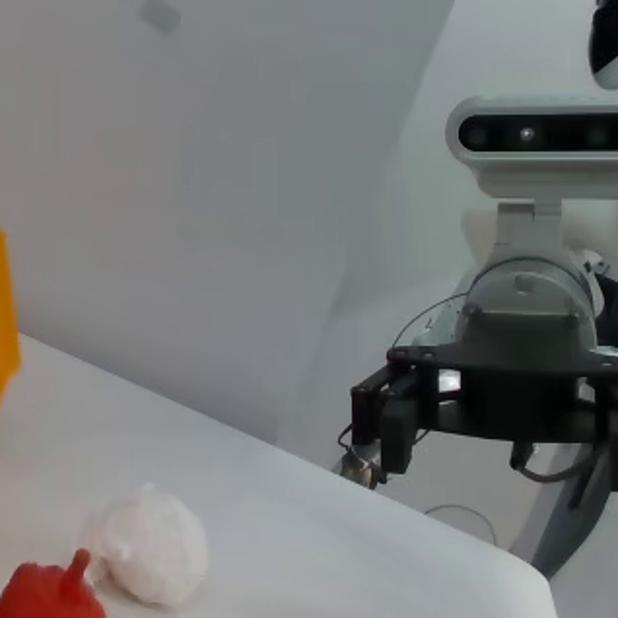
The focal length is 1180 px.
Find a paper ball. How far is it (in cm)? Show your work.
Location: (152, 547)
Edge pixels: (89, 517), (205, 571)
Size in pixels = sqrt((205 - 89)^2 + (571 - 517)^2) = 128 px
True size ≈ 5.9 cm
Distance = focal length * true size / size in pixels = 1180 * 5.9 / 128 = 54.4 cm
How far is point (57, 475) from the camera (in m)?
0.649
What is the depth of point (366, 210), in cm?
88.4
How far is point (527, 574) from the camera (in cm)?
78.9
